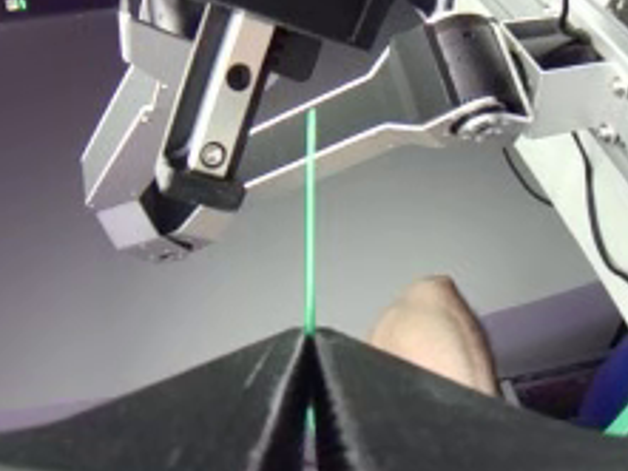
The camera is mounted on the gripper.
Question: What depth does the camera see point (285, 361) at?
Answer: Approx. 8.4cm.

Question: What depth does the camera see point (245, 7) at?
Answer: Approx. 13.2cm.

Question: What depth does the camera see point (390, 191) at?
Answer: Approx. 161.7cm.

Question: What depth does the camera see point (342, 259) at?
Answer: Approx. 153.8cm.

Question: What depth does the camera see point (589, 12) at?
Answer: Approx. 41.2cm.

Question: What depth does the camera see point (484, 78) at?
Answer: Approx. 37.3cm.

